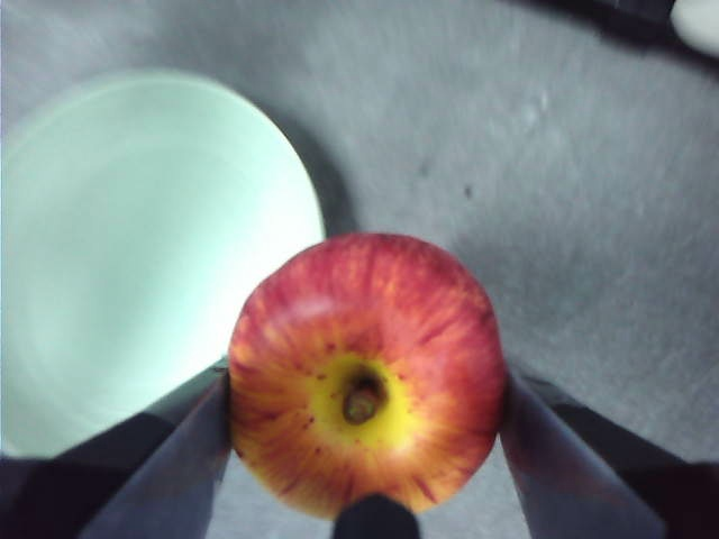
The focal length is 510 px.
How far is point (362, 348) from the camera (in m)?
0.109
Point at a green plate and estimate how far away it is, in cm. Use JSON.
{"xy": [155, 195], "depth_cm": 27.9}
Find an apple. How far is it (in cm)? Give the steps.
Location: (367, 371)
Opposite edges: (230, 379), (505, 371)
Span in the image = sqrt((505 - 230)**2 + (379 - 371)**2) = 275 px
Real span ~ 6.1 cm
Depth = focal length * real span / span in the image = 510 * 6.1 / 275 = 11.3 cm
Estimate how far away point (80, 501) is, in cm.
7.1
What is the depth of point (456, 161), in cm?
25.4
